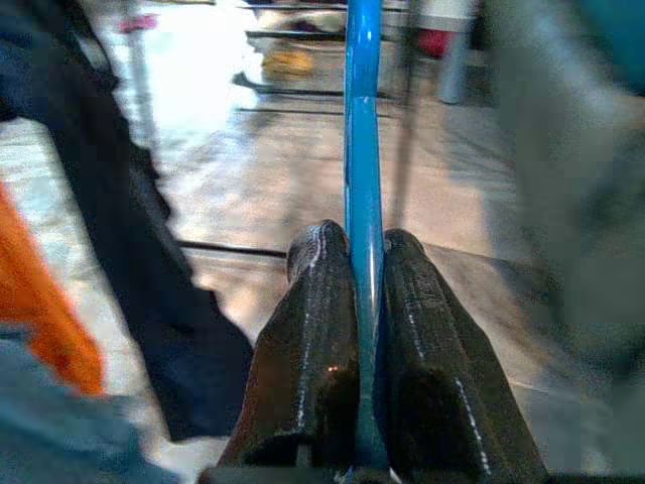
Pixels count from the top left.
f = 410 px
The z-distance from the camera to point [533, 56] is 0.83 metres.
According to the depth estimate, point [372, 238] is 0.09 metres from the camera.
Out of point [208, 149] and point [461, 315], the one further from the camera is point [208, 149].
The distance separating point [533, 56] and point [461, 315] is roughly 0.94 metres.
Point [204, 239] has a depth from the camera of 0.95 metres.
